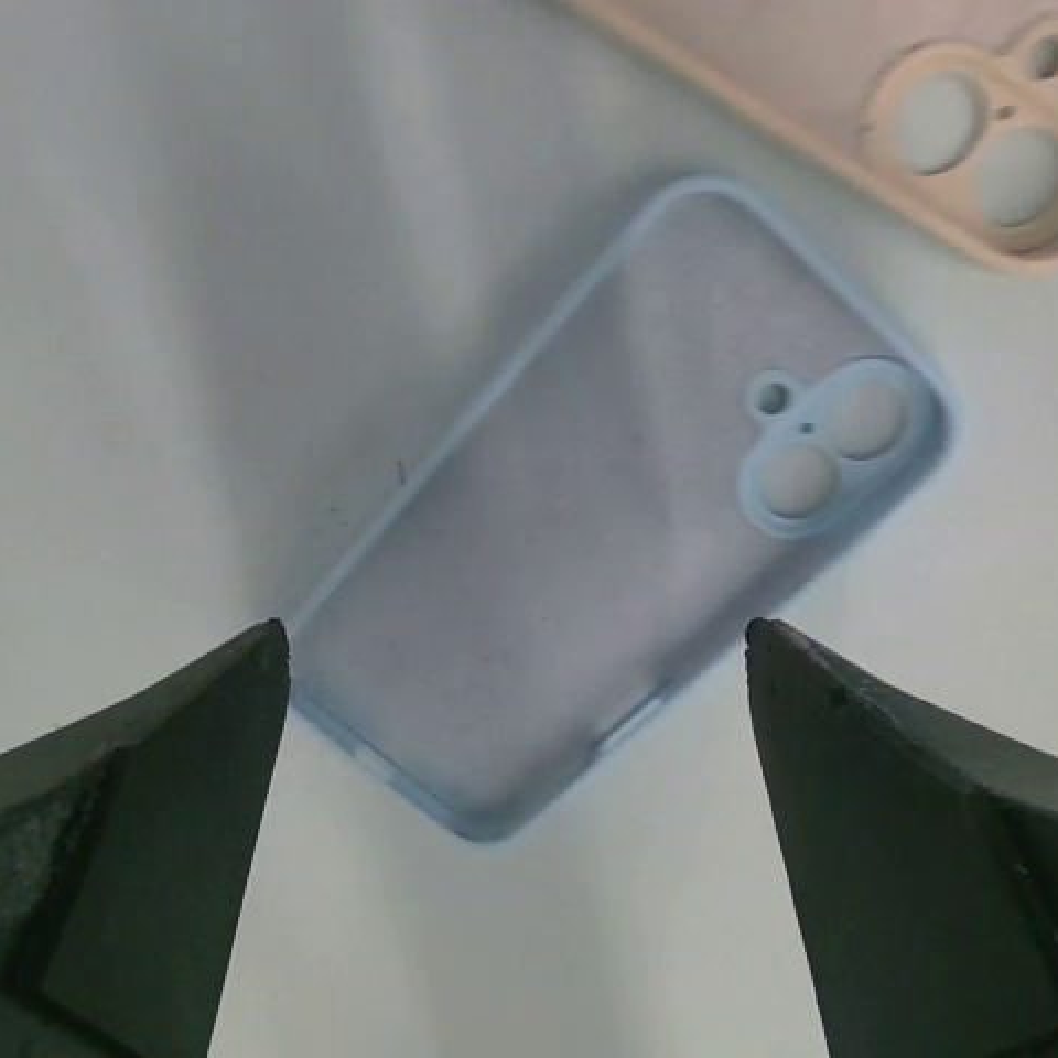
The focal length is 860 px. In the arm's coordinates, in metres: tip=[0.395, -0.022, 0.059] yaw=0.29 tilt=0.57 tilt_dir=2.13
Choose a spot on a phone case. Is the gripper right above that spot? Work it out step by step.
Phone case: pixel (591, 538)
Where the gripper would land: (556, 553)
Offset right in the image ≈ 0.007 m
Offset up in the image ≈ 0.004 m
Image right, in the arm's axes = (cos(yaw), sin(yaw)) = (cos(0.29), sin(0.29)) = (0.958, 0.286)
Image up, in the arm's axes = (-sin(yaw), cos(yaw)) = (-0.286, 0.958)
Move = offset right × image right + offset up × image up = 0.007 × (0.958, 0.286) + 0.004 × (-0.286, 0.958) = (0.006, 0.006) m
New position = tip + move = (0.395, -0.022) + (0.006, 0.006) = (0.401, -0.016) m
Distance to move = √(0.006² + 0.006²) = 0.008 m
Lined up (within 0.02 m)? 0.008 < 0.02, so yes
